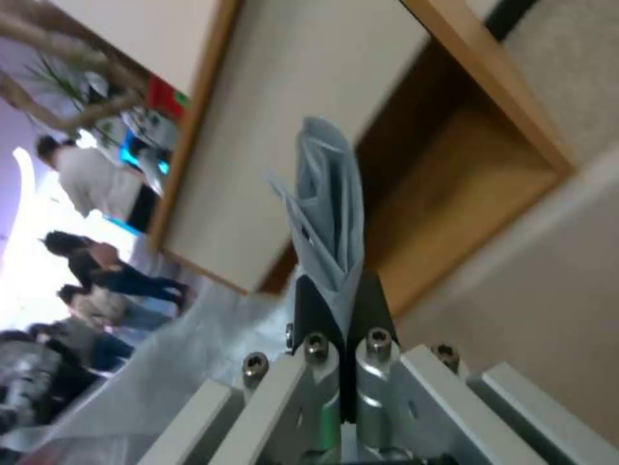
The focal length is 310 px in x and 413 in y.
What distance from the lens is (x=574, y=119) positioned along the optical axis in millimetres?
429

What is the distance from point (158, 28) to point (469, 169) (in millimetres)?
596

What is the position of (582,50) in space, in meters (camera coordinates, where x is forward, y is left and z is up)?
(0.446, -0.391, 0.195)

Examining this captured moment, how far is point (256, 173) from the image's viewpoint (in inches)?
14.44

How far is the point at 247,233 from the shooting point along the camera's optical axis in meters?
0.426

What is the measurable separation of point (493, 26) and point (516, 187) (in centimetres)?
28.9

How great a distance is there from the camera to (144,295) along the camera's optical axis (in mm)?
2984

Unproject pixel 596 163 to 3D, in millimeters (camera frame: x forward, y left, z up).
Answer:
(391, -360, 65)

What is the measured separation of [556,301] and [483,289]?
0.099m

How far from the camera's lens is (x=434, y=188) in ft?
1.779

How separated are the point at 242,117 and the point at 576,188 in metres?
0.426

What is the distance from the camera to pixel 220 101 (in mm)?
311

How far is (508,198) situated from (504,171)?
0.114ft

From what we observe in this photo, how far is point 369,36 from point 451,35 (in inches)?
3.09

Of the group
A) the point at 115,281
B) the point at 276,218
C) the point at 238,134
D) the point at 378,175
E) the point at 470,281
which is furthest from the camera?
the point at 115,281

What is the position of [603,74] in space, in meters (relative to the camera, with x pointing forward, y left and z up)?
(0.414, -0.390, 0.157)

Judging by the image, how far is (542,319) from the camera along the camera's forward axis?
39.8 centimetres

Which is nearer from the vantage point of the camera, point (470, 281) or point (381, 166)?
point (470, 281)

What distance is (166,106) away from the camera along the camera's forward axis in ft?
2.810

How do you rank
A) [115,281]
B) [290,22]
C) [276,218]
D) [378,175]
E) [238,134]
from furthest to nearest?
1. [115,281]
2. [378,175]
3. [276,218]
4. [238,134]
5. [290,22]

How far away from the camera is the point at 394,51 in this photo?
290 millimetres

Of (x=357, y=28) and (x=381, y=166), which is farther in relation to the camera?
(x=381, y=166)

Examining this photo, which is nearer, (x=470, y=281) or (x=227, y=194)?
(x=227, y=194)
